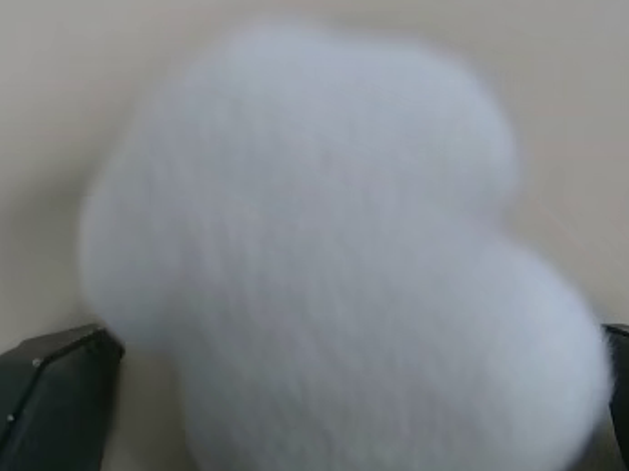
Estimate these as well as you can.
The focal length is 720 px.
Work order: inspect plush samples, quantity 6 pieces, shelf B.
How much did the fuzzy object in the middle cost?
The photo can't tell me what it cost.
What's the range from the camera to the spot at pixel (251, 255) (mm)? A rough figure will do. Format: JSON
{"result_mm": 77}
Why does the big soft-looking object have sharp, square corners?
It doesn't have square corners; its outline is made of rounded lobes.
From this vantage point, how far off is the spot at pixel (339, 286) (mm)? A rough figure will do. Format: JSON
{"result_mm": 75}
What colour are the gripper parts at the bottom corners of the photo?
They are black or very dark grey.
Please estimate how far the spot at pixel (242, 366) lies from the spot at pixel (339, 286). I need it in mm. A rough figure will do. Format: JSON
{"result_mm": 13}
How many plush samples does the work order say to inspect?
6 pieces
The spot at pixel (126, 208) — depth (mm)? A rough figure will do. Format: JSON
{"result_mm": 83}
